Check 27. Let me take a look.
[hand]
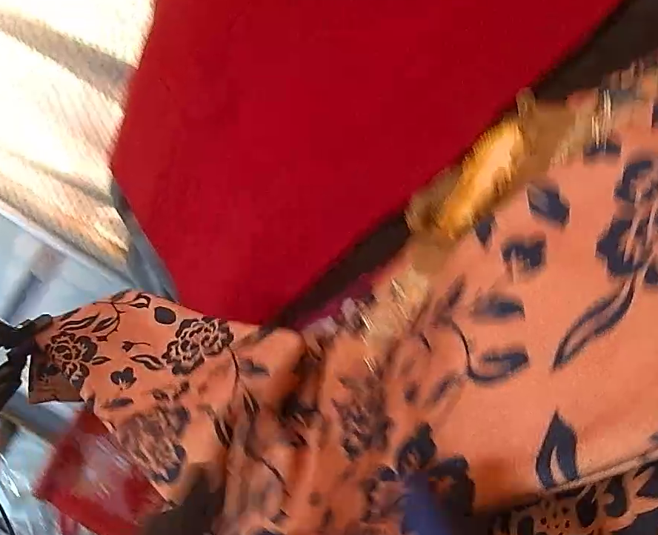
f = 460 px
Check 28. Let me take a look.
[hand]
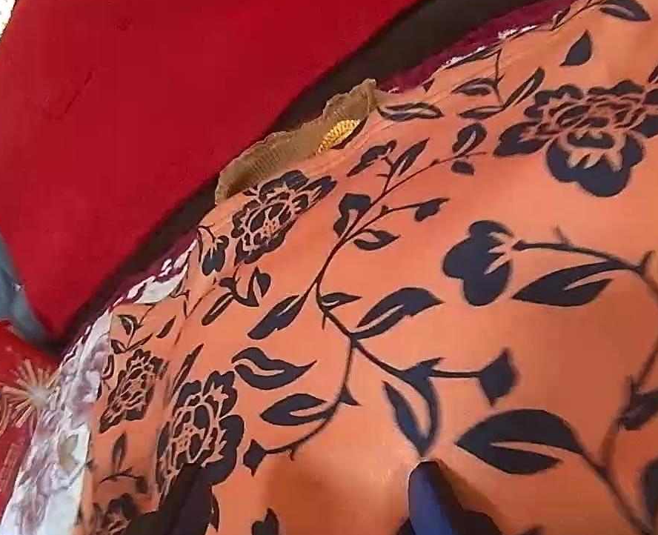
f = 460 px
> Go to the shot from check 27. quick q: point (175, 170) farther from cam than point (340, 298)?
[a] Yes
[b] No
a
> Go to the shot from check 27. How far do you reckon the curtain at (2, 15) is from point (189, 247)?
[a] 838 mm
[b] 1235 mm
a
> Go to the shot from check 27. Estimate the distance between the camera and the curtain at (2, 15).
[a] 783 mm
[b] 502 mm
a
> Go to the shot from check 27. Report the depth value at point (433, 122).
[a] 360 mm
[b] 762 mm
a
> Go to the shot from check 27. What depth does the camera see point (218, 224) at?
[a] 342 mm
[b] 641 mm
b
